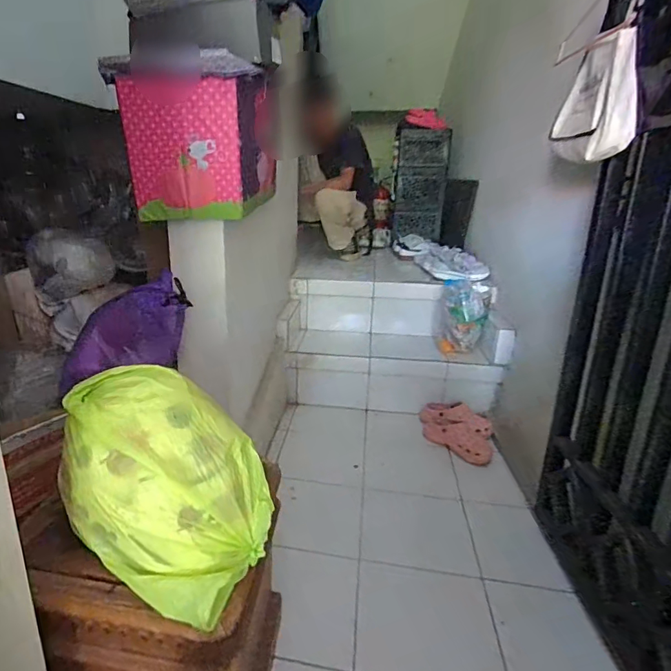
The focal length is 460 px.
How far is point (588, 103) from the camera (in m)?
0.803
